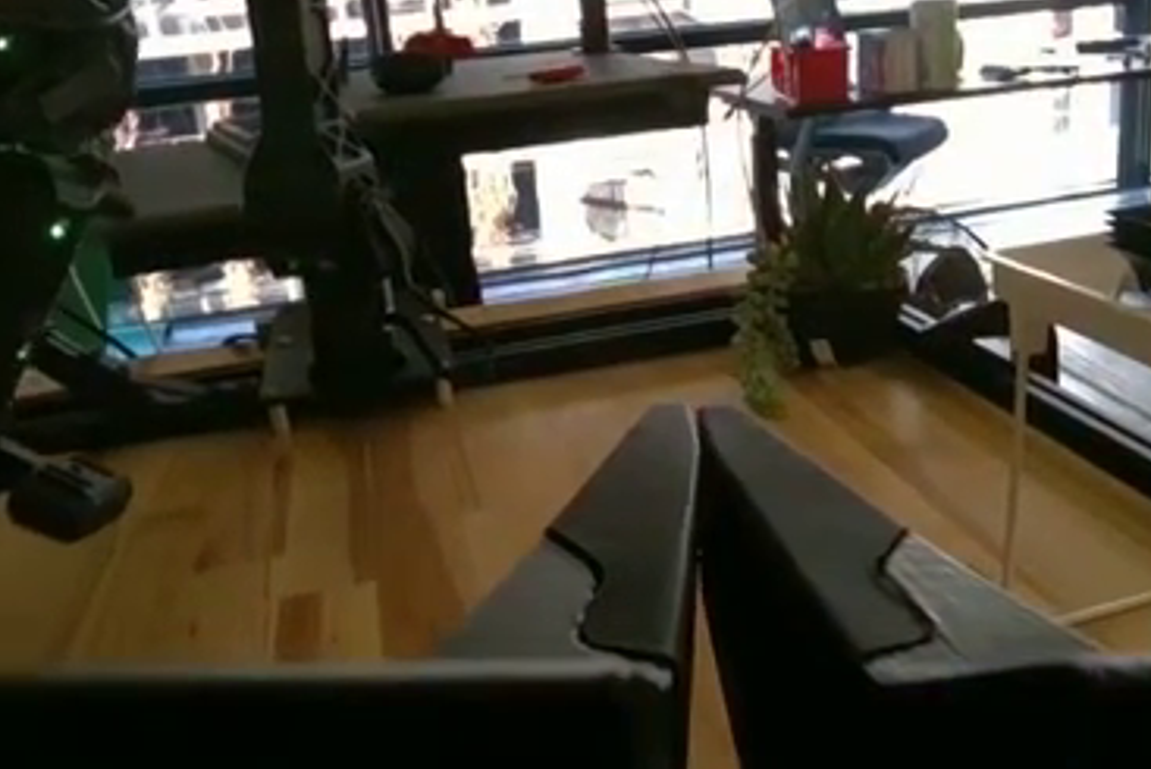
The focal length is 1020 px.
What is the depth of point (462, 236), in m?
1.17
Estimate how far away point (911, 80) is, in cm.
249.9
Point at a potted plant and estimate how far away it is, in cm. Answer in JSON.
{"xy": [829, 280], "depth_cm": 65.8}
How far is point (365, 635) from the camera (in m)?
0.44
